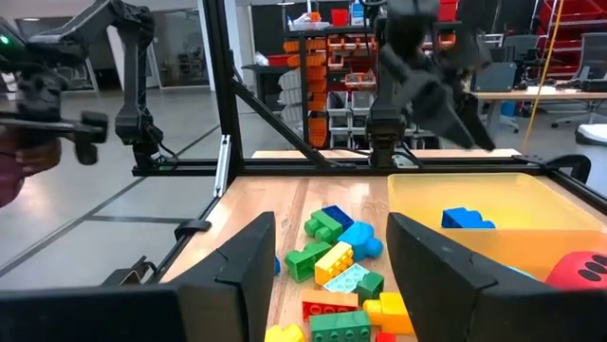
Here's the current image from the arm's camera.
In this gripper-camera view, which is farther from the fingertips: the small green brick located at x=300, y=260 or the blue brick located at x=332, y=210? the blue brick
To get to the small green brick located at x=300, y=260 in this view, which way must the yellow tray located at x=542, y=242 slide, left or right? left
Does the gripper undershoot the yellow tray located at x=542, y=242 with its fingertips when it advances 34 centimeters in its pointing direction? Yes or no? no
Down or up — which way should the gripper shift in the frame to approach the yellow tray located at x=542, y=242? down
